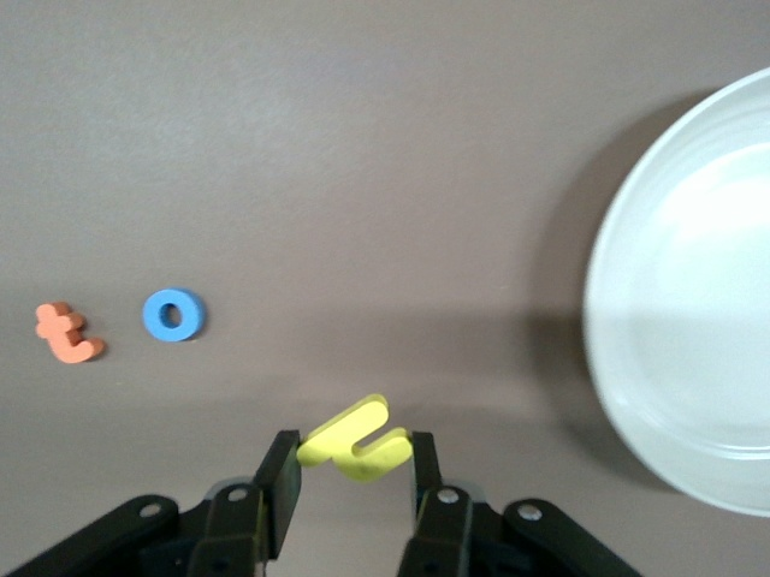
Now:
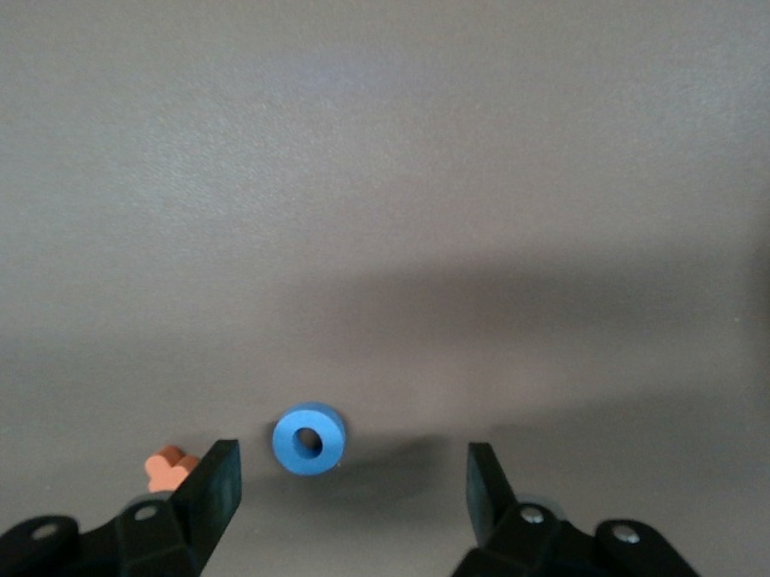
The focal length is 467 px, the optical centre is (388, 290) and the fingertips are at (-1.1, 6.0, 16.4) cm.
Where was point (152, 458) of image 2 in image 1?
[43, 306]
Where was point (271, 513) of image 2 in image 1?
[132, 368]
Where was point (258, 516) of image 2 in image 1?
[120, 367]
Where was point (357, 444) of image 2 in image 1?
[211, 324]
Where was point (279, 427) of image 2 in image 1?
[152, 298]
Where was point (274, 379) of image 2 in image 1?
[156, 263]
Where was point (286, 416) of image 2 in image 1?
[159, 291]
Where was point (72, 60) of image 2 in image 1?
out of view
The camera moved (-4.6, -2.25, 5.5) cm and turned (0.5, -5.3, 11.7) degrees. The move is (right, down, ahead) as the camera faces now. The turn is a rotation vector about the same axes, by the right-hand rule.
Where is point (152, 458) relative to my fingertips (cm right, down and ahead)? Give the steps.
Same point in image 1: (43, 306)
Lens distortion: small
Without the rotation = (43, 306) rotated by (-0.5, 5.3, -11.7) degrees = (115, 370)
Disparity in y = 370 - 458 = -88 px
Pixels from centre = 370 - 290 = 80 px
Depth = (focal length * move down - pixels from centre * move ahead) / disparity = (467 * (-2.25) - 80 * 5.5) / (-88) = (-1050.75 - 440) / (-88) = -1490.75 / (-88) = 16.9 cm
Right of the camera = (x - centre x) * depth / focal length = (152 - 388) * 16.9 / 467 = -8.5 cm
Down from the camera = (y - centre y) * depth / focal length = (458 - 290) * 16.9 / 467 = 6.1 cm
Offset = (right, down, depth) - fingertips = (-8.5, 6.1, 16.9) - (-1.1, 6.0, 16.4) = (-7.4, 0.1, 0.5) cm
Would the fingertips close on that exact spot? no
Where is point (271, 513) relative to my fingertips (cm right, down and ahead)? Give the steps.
Same point in image 1: (132, 368)
Lens distortion: small
Without the rotation = (132, 368) rotated by (-0.5, 5.3, -11.7) degrees = (205, 413)
Disparity in y = 413 - 513 = -100 px
Pixels from centre = 413 - 290 = 123 px
Depth = (focal length * move down - pixels from centre * move ahead) / disparity = (467 * (-2.25) - 123 * 5.5) / (-100) = (-1050.75 - 676.5) / (-100) = -1727.25 / (-100) = 17.3 cm
Right of the camera ~ -4.4 cm
Down from the camera ~ 8.4 cm
Offset = (right, down, depth) - fingertips = (-4.4, 8.4, 17.3) - (-1.1, 6.0, 16.4) = (-3.3, 2.4, 0.9) cm
Would the fingertips close on that exact spot? no
